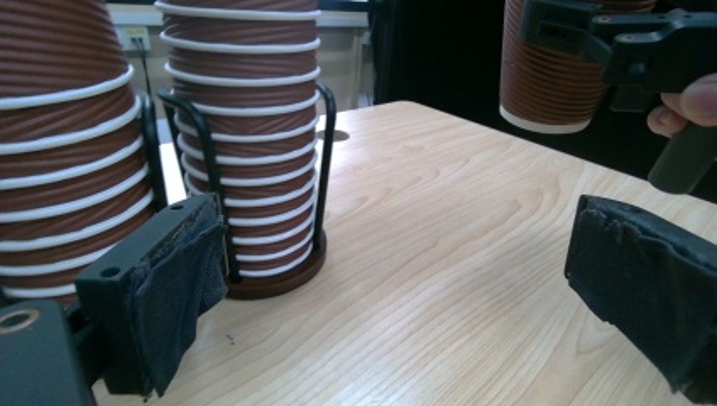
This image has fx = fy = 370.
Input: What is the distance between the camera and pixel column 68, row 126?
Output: approx. 14.4 cm
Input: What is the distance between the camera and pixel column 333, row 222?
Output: approx. 33.6 cm
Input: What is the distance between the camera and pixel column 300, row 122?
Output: approx. 21.6 cm
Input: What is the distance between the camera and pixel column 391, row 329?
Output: approx. 23.4 cm
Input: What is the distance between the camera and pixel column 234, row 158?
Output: approx. 20.5 cm
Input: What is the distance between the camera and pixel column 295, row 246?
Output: approx. 25.4 cm
